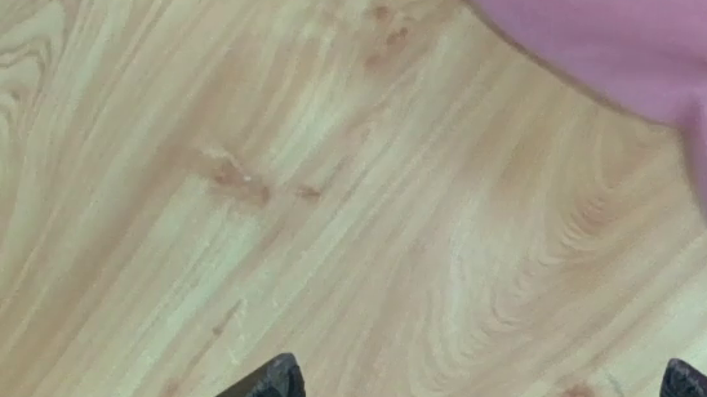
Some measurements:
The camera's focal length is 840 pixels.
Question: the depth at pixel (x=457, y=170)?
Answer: 33.8cm

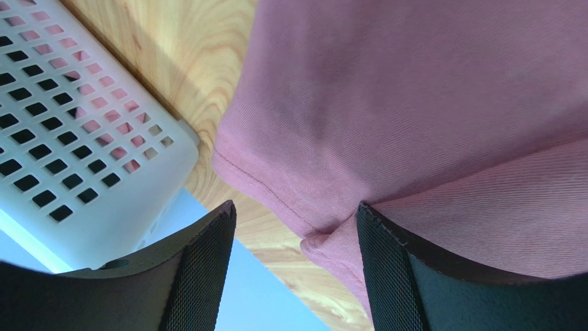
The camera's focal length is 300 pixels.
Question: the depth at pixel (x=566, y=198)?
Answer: 8.4cm

